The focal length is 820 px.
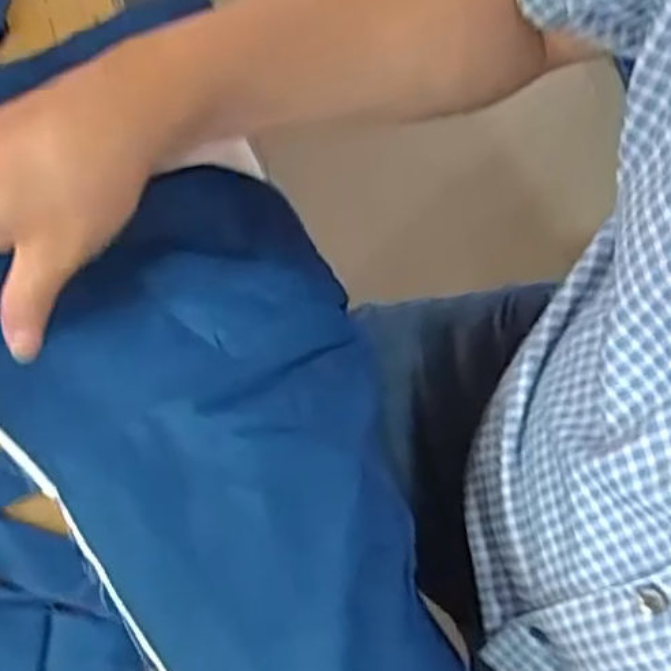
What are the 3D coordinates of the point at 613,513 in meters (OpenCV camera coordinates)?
(0.104, 0.068, 0.301)

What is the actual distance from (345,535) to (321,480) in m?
0.026

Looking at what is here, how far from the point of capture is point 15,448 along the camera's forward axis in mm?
348

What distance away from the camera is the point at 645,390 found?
0.292 meters

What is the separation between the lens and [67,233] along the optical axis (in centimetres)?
33.2

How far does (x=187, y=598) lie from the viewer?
325 millimetres

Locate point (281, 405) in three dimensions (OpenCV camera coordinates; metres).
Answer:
(-0.024, 0.033, 0.359)

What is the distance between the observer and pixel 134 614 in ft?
1.051

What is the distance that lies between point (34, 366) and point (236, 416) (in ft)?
0.304

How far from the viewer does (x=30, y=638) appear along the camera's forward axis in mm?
313

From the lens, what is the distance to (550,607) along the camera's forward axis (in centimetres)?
32.7

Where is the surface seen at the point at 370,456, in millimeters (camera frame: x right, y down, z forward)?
(16, 58, 377)

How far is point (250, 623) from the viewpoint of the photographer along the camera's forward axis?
1.065ft

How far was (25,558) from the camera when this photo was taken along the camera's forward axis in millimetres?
328
